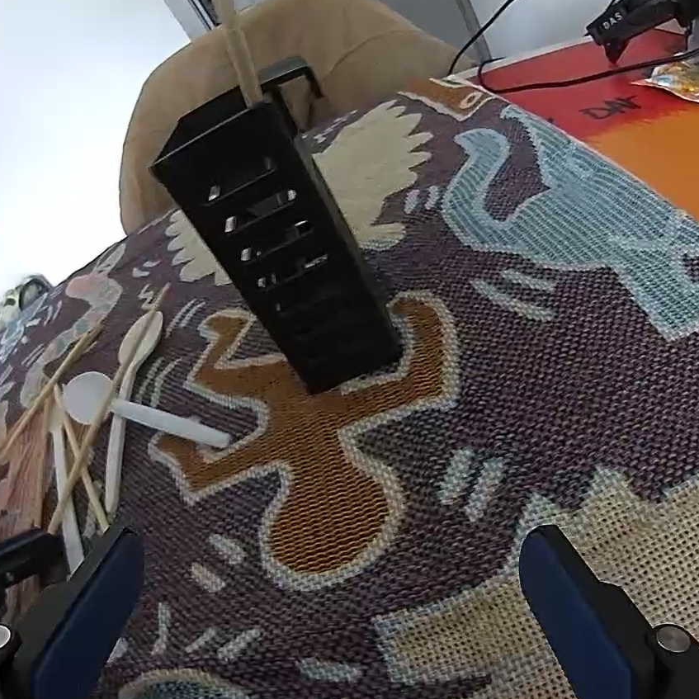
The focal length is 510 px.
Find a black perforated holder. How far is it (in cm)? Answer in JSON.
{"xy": [236, 166], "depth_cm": 15.4}
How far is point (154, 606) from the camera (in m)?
0.189
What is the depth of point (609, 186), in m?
0.222
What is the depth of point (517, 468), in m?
0.160
